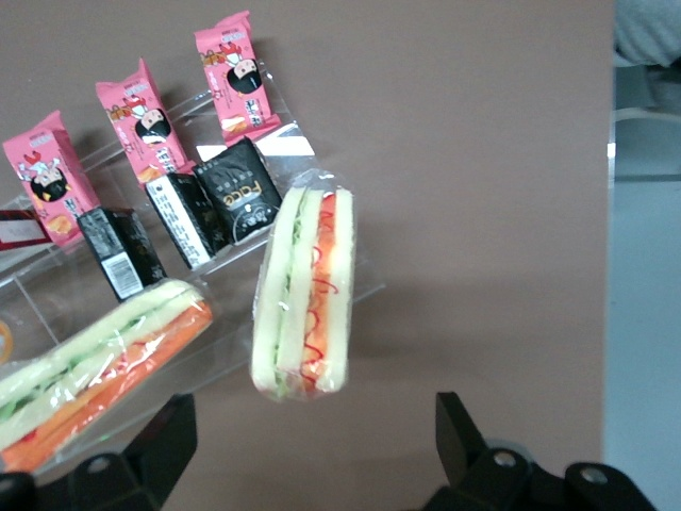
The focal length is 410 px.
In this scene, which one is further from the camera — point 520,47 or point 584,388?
point 584,388

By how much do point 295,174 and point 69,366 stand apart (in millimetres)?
282

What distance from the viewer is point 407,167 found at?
454mm

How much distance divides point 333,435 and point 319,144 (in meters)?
0.335

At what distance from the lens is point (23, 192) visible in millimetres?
445

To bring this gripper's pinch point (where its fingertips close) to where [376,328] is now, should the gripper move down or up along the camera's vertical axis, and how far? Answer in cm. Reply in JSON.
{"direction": "down", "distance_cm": 2.9}

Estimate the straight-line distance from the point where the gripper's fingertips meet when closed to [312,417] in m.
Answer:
0.349

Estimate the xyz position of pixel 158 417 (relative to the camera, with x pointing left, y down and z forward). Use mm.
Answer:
(56, 48, 121)

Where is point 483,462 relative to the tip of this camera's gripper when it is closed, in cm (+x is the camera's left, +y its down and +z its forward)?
(-4.2, -0.5, -5.9)

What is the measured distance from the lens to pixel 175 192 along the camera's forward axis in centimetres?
30.8

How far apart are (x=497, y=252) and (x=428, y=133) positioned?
0.508ft

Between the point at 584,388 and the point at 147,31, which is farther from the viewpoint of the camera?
the point at 584,388

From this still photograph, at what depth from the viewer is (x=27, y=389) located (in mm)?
225

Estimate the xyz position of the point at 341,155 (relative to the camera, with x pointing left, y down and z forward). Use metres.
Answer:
(0.005, -0.110, 0.450)

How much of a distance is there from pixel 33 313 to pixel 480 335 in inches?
19.66

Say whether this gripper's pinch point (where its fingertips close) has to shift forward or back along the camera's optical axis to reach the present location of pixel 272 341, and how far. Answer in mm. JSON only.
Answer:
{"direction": "forward", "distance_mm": 64}

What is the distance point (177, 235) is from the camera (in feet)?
1.023

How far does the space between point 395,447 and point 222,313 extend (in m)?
0.255

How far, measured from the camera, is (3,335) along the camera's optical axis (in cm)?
36.5

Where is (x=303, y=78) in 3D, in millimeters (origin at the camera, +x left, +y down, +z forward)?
(45, -193, 442)

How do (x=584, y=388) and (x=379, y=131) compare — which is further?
(x=584, y=388)

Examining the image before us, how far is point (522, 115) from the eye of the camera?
0.452 metres

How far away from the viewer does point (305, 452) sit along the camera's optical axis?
47.9cm

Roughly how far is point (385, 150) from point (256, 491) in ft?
1.389

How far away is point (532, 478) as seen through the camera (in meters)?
0.092
